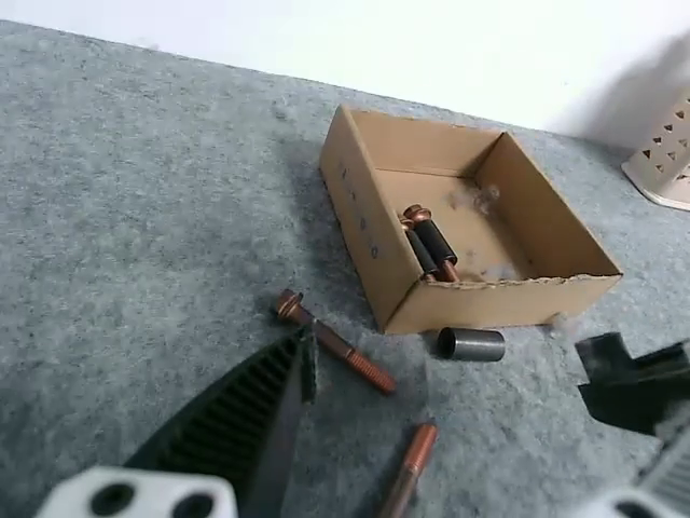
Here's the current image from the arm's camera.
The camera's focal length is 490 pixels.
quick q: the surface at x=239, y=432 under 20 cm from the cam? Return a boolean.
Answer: true
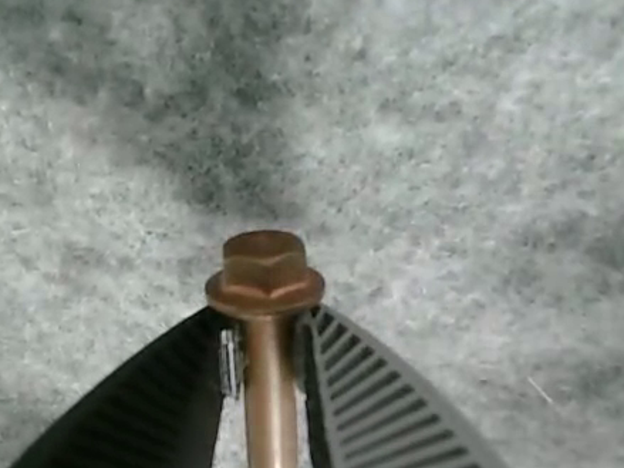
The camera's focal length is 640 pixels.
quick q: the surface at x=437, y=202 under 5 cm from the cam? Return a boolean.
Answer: false
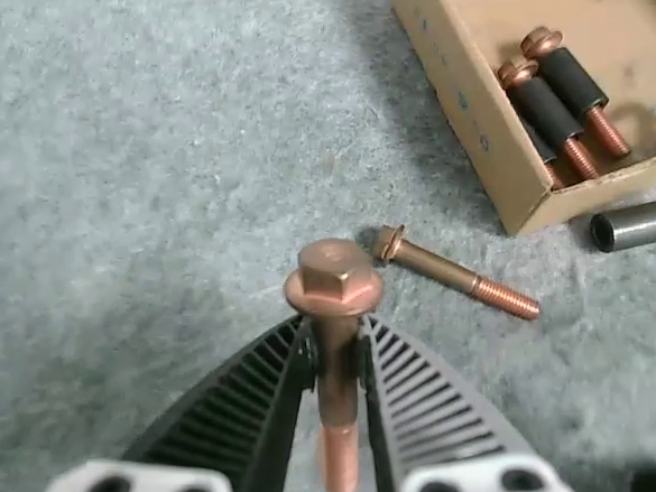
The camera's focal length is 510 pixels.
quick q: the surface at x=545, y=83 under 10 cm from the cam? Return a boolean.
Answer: false
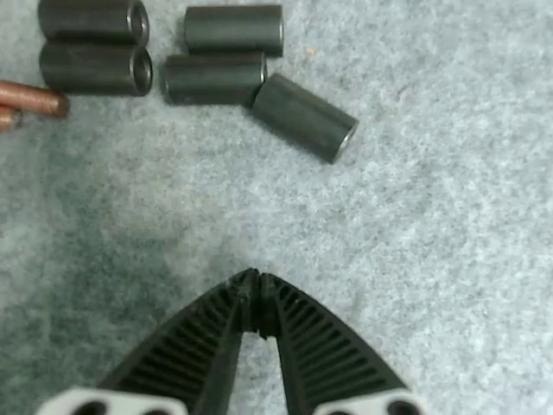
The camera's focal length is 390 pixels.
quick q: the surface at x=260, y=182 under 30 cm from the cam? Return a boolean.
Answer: true
